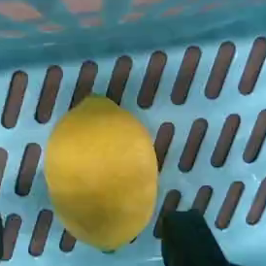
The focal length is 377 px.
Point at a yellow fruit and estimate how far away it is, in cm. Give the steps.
Position in the image: (101, 172)
Opposite edges: (54, 127), (149, 222)
Apparent size = √((149 - 54)² + (222 - 127)²) = 134 px
True size ≈ 7.4 cm
Depth = focal length · true size / apparent size = 377 · 7.4 / 134 = 20.8 cm
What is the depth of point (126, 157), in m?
0.19
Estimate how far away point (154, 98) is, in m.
0.24
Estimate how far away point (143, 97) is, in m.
0.24
